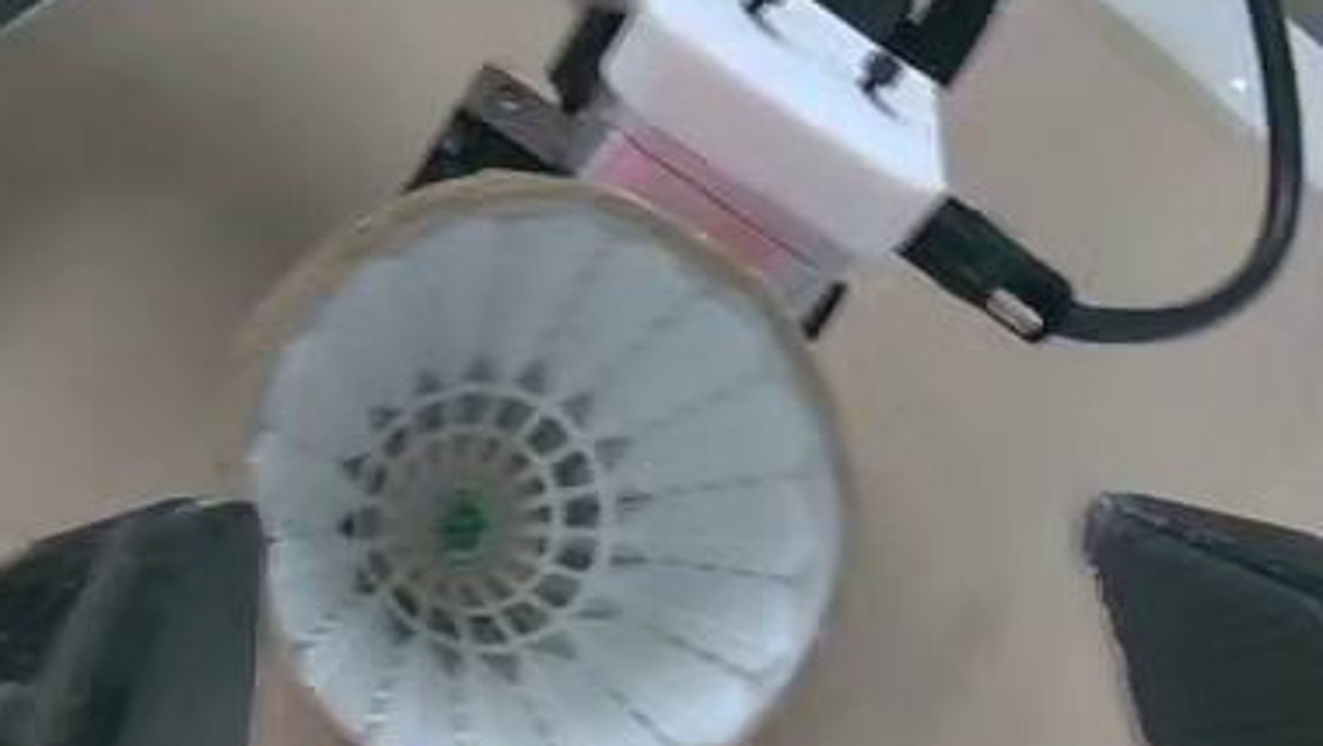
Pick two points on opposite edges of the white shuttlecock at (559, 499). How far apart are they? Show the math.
Real span ≈ 6.7 cm
Edge pixels: (253, 499), (841, 499)
Span in the image = 841 - 253 = 588 px
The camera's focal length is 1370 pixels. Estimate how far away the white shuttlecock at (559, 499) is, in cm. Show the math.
Depth = focal length · real span / span in the image = 1370 · 6.7 / 588 = 15.6 cm
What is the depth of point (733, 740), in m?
0.154
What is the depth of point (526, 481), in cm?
17.0
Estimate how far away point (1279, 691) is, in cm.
7.7
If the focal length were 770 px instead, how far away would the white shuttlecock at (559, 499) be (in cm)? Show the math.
Depth = focal length · real span / span in the image = 770 · 6.7 / 588 = 8.8 cm
